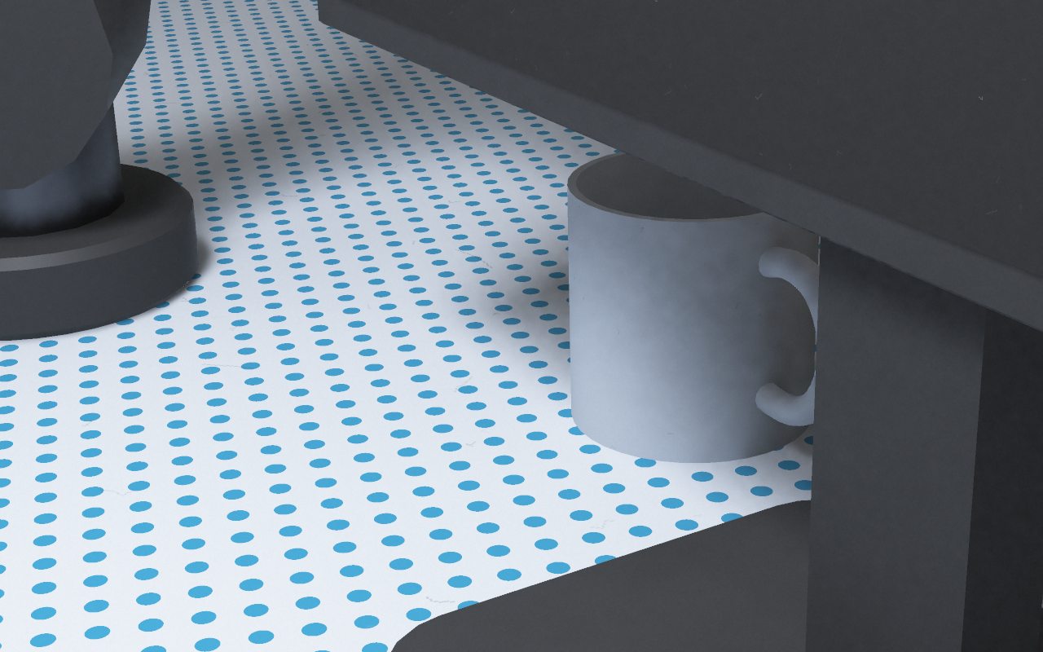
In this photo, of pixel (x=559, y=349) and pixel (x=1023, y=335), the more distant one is pixel (x=559, y=349).
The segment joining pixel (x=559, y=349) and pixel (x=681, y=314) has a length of 0.12 m.
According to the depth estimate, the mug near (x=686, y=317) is 0.60 m from the camera.
